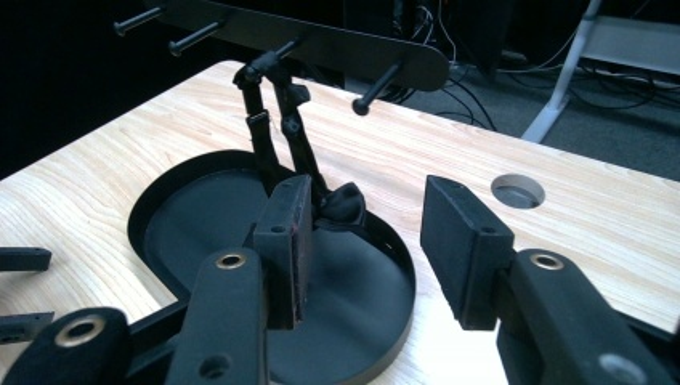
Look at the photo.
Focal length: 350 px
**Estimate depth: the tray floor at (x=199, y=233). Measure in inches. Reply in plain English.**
Measured from the camera, the tray floor at (x=199, y=233) is 13.7 in away.

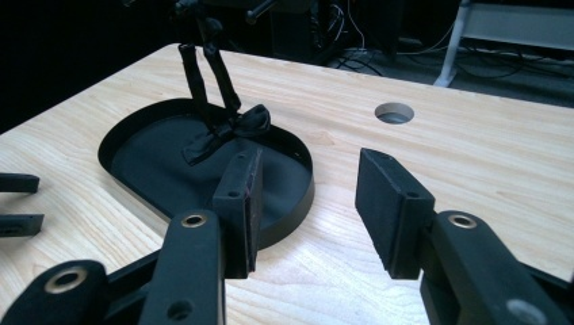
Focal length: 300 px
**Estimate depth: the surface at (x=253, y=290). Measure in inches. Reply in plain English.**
Measured from the camera, the surface at (x=253, y=290) is 9.6 in away.

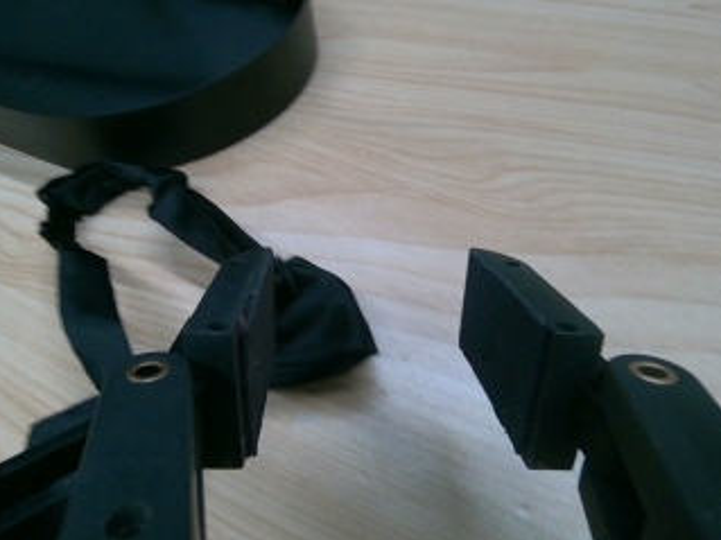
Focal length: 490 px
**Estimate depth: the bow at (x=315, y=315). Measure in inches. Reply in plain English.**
Measured from the camera, the bow at (x=315, y=315) is 5.0 in away.

